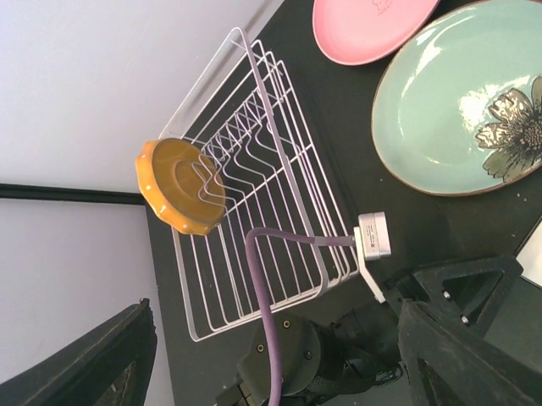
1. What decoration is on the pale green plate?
A metallic flower
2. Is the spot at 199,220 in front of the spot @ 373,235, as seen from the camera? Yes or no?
no
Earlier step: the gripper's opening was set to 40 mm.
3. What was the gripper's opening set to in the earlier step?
40 mm
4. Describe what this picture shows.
A black robot arm is next to a white dish rack holding a yellow-orange dish, with a pink plate and a pale green plate nearby on a dark surface.
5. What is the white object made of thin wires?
A wire dish rack
